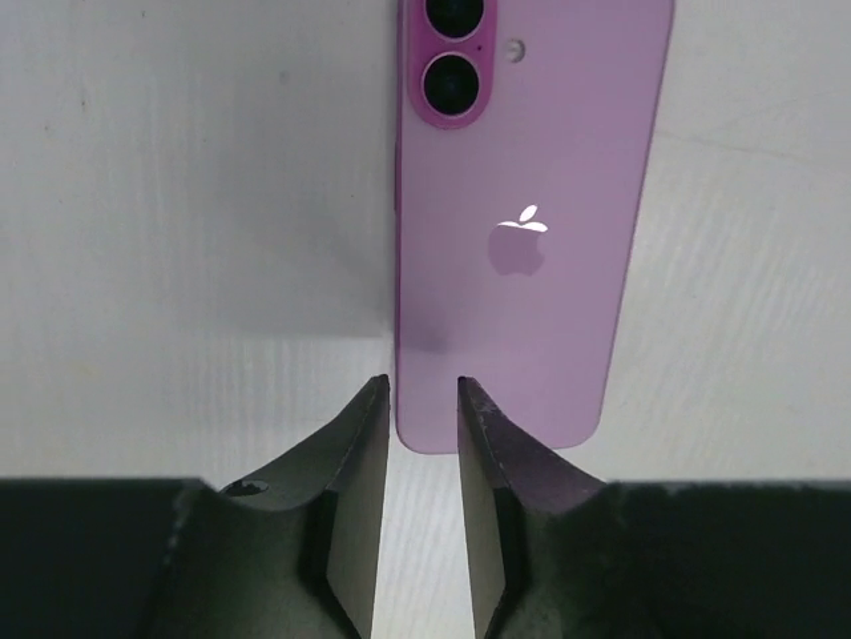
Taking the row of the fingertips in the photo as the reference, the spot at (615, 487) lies below it.
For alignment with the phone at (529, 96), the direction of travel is right.
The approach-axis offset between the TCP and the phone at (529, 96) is 5.8 cm.
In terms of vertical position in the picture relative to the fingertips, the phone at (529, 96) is further up.
